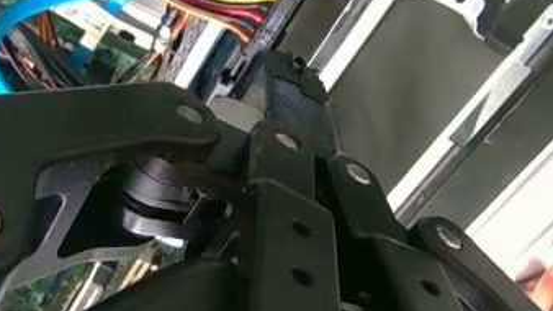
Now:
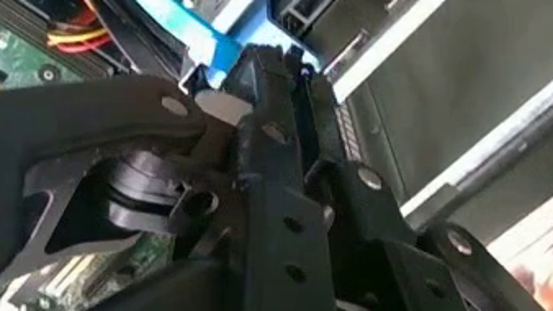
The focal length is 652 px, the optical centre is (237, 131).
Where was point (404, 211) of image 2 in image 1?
hidden
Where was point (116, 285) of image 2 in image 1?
out of view
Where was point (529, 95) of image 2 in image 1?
[418, 156]
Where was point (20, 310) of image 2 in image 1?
out of view
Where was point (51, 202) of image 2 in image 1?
on the gripper
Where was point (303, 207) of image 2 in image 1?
on the gripper
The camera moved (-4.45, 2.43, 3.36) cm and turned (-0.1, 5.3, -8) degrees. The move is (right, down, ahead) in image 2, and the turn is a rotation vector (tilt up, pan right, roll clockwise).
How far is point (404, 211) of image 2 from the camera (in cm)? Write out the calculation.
Same point in image 1: hidden, so can't triangulate
Depth: about 20.1 cm
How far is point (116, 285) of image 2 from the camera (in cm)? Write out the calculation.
Same point in image 1: out of view, so can't triangulate
Depth: about 42.4 cm
